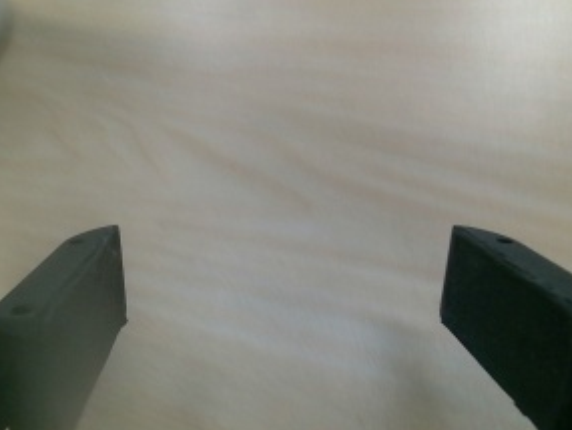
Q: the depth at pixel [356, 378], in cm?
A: Approx. 13cm
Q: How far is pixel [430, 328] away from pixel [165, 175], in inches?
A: Approx. 4in
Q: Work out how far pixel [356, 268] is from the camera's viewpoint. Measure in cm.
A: Approx. 14cm
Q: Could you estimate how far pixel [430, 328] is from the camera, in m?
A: Approx. 0.13m
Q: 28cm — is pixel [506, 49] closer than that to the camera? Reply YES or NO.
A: YES
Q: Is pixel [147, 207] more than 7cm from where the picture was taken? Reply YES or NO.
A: YES
